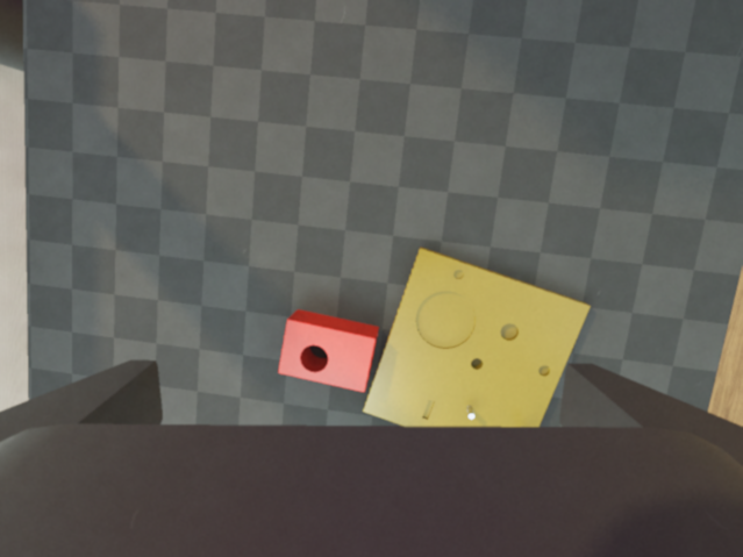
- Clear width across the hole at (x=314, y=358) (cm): 2.4
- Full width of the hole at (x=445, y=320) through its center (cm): 5.0
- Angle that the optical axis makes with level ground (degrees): 79
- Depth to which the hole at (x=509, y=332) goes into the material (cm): 0.6
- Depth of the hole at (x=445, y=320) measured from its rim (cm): 0.3
